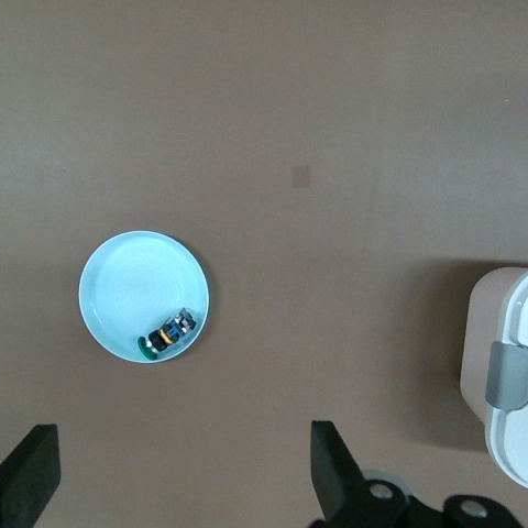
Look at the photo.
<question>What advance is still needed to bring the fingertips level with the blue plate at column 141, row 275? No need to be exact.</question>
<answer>approximately 44 cm</answer>
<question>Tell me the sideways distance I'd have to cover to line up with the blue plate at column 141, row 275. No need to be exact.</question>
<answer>9 cm to the left</answer>
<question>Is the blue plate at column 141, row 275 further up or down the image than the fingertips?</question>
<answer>up</answer>
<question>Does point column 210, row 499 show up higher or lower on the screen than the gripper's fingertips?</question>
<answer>lower</answer>
